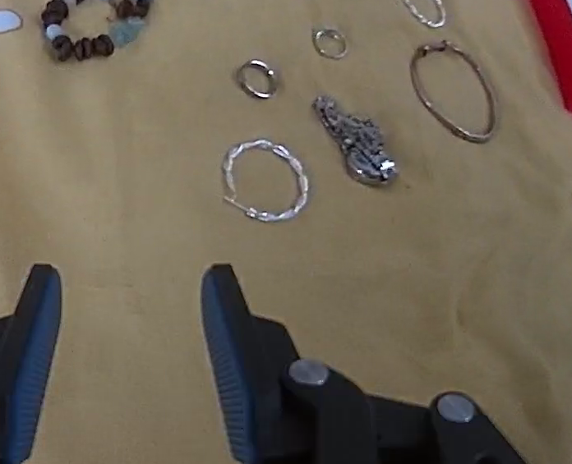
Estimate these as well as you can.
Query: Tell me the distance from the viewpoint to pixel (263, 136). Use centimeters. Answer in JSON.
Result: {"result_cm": 23.1}
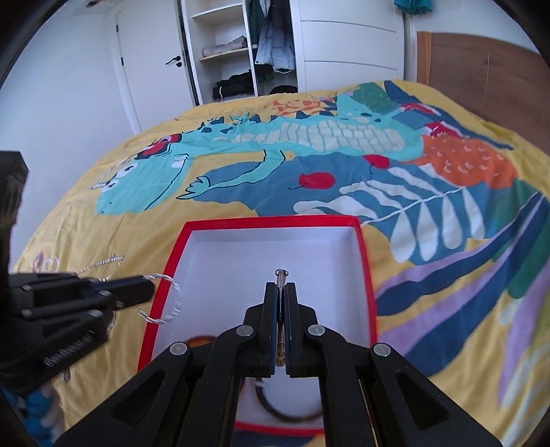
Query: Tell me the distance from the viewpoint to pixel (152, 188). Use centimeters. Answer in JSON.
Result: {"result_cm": 40.8}
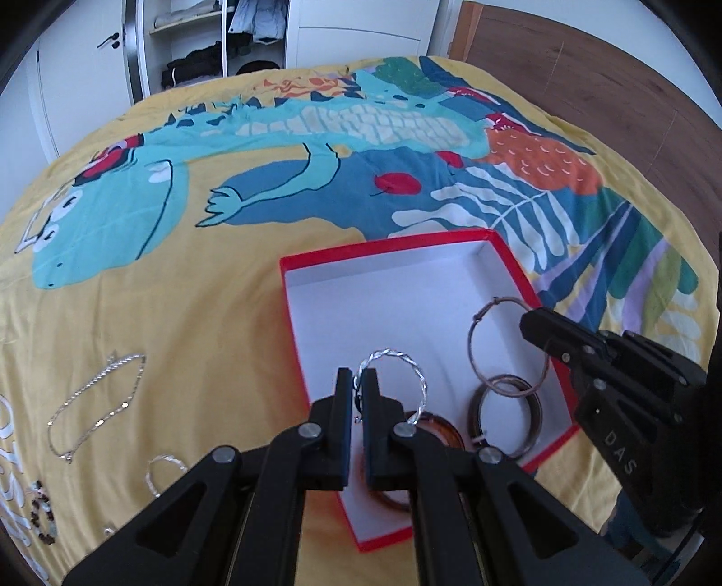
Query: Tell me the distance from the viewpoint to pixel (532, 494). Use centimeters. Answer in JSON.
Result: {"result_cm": 4.4}
